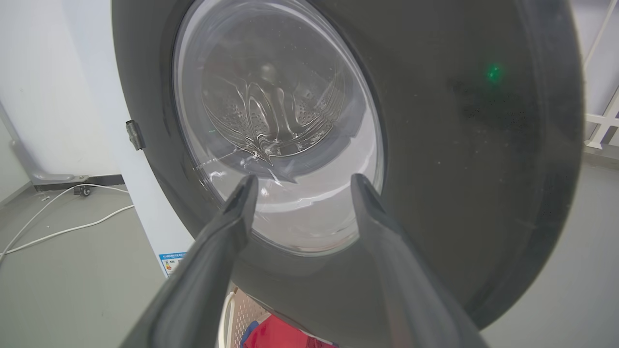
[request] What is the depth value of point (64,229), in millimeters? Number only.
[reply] 804
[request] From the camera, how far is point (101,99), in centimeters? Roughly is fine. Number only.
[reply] 37
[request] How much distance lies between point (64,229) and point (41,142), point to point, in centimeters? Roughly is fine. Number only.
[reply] 37
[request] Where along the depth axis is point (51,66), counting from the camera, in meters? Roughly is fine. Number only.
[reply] 0.77
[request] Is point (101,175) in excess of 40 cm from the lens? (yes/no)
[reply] Yes
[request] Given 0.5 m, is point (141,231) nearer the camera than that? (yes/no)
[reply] No
